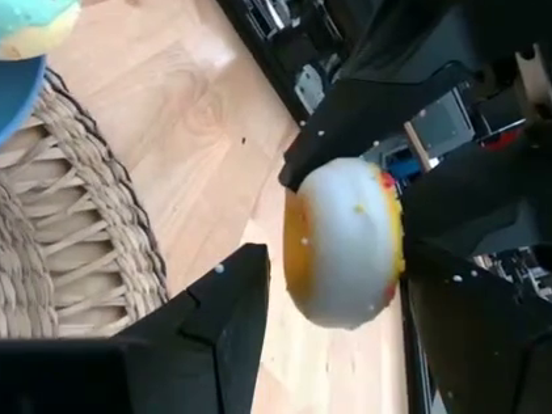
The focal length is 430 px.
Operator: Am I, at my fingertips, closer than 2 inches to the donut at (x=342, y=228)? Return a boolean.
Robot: True
